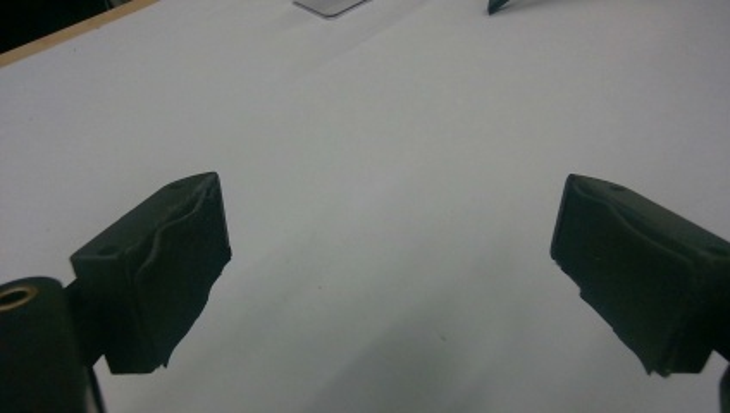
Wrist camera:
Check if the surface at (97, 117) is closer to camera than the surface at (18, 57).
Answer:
yes
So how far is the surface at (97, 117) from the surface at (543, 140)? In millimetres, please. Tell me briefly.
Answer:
Close to 271 millimeters.
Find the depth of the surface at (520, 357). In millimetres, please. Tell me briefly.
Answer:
It's 122 millimeters away.
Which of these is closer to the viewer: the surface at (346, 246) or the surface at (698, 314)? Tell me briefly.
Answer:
The surface at (698, 314) is closest.
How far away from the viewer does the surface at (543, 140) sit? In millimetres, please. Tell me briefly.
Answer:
181 millimeters from the camera.
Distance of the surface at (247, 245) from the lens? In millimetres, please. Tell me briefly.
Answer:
The surface at (247, 245) sits about 162 millimeters away.
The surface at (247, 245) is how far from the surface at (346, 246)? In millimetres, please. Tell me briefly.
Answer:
~44 millimeters
